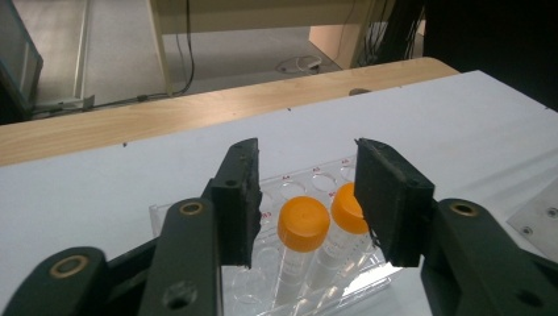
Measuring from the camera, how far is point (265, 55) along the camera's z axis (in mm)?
2027

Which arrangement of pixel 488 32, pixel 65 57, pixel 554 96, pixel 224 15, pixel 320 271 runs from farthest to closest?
pixel 65 57 > pixel 224 15 > pixel 488 32 > pixel 554 96 > pixel 320 271

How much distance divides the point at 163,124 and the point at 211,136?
8.0cm

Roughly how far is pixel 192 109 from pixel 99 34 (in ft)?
7.16

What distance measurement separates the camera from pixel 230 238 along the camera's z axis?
0.08m

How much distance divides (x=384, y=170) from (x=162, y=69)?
1.60 m

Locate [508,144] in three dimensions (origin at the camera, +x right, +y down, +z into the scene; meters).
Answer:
(0.301, -0.018, 0.371)

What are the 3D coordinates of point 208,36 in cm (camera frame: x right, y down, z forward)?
(-53.9, -93.9, 219.3)

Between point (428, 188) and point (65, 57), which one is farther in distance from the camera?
point (65, 57)

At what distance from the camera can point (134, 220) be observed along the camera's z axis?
0.795 feet

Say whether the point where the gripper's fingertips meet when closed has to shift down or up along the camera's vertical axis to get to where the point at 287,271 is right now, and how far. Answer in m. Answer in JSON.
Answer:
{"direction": "down", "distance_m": 0.052}

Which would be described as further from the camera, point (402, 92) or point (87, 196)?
point (402, 92)

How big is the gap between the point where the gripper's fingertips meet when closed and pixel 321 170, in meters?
0.10

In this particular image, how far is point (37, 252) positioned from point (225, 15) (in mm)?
1375

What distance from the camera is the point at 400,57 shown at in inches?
57.37

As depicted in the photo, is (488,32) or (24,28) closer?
(488,32)

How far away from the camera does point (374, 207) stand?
90mm

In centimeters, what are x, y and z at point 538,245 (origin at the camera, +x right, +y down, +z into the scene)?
(23.5, 7.9, 25.6)

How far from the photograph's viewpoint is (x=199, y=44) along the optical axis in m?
2.07

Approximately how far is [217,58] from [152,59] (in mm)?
417

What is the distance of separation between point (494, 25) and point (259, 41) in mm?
1556

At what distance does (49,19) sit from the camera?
214.0 centimetres

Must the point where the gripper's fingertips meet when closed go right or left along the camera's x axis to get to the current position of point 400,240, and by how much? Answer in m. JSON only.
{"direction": "right", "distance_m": 0.023}

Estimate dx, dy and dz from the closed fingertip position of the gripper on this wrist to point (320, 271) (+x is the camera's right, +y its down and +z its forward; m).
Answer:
(0.013, 0.059, 0.042)

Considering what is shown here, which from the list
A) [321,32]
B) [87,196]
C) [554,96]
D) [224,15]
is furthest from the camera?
[321,32]

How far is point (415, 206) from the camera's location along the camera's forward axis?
7.4 cm

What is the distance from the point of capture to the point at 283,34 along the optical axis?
2343mm
